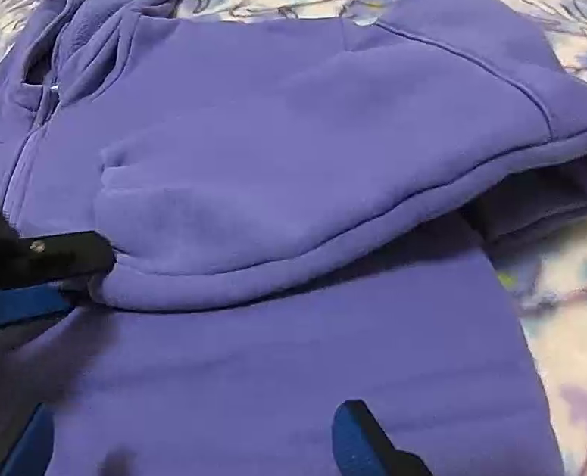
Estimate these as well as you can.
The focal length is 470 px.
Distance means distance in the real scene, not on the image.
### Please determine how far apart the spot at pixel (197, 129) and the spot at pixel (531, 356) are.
Roughly 18.5 cm.

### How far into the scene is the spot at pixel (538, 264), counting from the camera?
Roughly 17.4 cm.

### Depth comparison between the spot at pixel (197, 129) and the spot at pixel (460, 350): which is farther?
The spot at pixel (197, 129).

